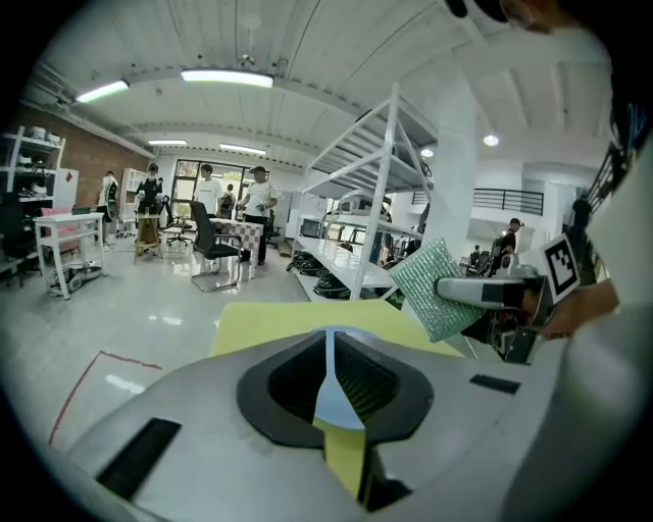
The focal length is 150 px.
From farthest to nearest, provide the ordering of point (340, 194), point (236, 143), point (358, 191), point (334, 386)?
point (236, 143) → point (340, 194) → point (358, 191) → point (334, 386)

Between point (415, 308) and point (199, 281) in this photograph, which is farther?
point (199, 281)

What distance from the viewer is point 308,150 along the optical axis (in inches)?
141.09

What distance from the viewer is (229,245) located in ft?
6.417

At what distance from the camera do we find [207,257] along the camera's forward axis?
1.406m

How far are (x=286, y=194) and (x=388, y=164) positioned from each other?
4938 mm

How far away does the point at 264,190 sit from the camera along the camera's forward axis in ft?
8.094

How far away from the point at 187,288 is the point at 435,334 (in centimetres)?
226.7

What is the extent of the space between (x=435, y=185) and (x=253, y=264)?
7.694 feet

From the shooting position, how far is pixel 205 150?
11.646ft

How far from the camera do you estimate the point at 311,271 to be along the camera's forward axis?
7.153 feet

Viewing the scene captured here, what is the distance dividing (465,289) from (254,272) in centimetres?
263.8

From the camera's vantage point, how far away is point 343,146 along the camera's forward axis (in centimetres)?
153.4

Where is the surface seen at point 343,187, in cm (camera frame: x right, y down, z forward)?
(17.1, -88.2, 180.3)

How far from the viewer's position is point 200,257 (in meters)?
1.735

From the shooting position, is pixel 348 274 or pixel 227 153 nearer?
pixel 348 274

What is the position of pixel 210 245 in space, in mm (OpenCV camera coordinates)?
(-1260, -136, 1394)

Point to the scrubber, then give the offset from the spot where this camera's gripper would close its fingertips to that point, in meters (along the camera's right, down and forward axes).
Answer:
(434, 289), offset (0.122, -0.015, 0.058)
